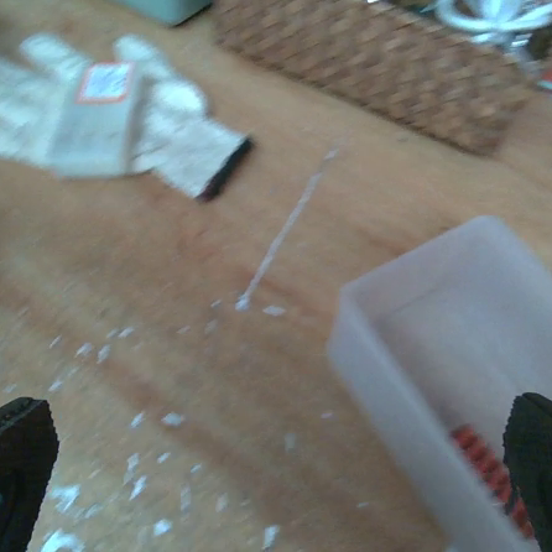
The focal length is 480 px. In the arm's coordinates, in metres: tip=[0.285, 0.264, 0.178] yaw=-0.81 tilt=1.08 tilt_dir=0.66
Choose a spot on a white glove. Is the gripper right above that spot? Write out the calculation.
White glove: at (178, 144)
Spot straight below the gripper: (225, 512)
Error right in the picture ~ -0.049 m
Error up in the picture ~ 0.230 m
Picture right, in the arm's axes = (cos(yaw), sin(yaw)) = (cos(-0.81), sin(-0.81)) = (0.689, -0.724)
Picture up, in the arm's axes = (-sin(yaw), cos(yaw)) = (0.724, 0.689)
Move = error right * picture right + error up * picture up = -0.049 * (0.689, -0.724) + 0.230 * (0.724, 0.689) = (0.133, 0.194) m
Target = tip + move = (0.285, 0.264) + (0.133, 0.194) = (0.418, 0.458) m
Length of the move = sqrt(0.133**2 + 0.194**2) = 0.235 m
Lined up (within 0.02 m)? 0.235 >= 0.02, so no
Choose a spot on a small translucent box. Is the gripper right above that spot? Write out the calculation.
Small translucent box: at (462, 326)
Spot straight below the gripper: (225, 512)
Error right in the picture ~ 0.142 m
Error up in the picture ~ 0.107 m
Picture right, in the arm's axes = (cos(yaw), sin(yaw)) = (cos(-0.81), sin(-0.81)) = (0.689, -0.724)
Picture up, in the arm's axes = (-sin(yaw), cos(yaw)) = (0.724, 0.689)
Move = error right * picture right + error up * picture up = 0.142 * (0.689, -0.724) + 0.107 * (0.724, 0.689) = (0.175, -0.029) m
Target = tip + move = (0.285, 0.264) + (0.175, -0.029) = (0.460, 0.235) m
Length of the move = sqrt(0.175**2 + (-0.029)**2) = 0.177 m
Lined up (within 0.02 m)? 0.177 >= 0.02, so no
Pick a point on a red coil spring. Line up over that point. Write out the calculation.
Red coil spring: at (495, 474)
Spot straight below the gripper: (225, 512)
Error right in the picture ~ 0.130 m
Error up in the picture ~ 0.016 m
Picture right, in the arm's axes = (cos(yaw), sin(yaw)) = (cos(-0.81), sin(-0.81)) = (0.689, -0.724)
Picture up, in the arm's axes = (-sin(yaw), cos(yaw)) = (0.724, 0.689)
Move = error right * picture right + error up * picture up = 0.130 * (0.689, -0.724) + 0.016 * (0.724, 0.689) = (0.101, -0.083) m
Target = tip + move = (0.285, 0.264) + (0.101, -0.083) = (0.386, 0.181) m
Length of the move = sqrt(0.101**2 + (-0.083)**2) = 0.131 m
Lined up before the move (within 0.02 m)? 0.131 >= 0.02, so no
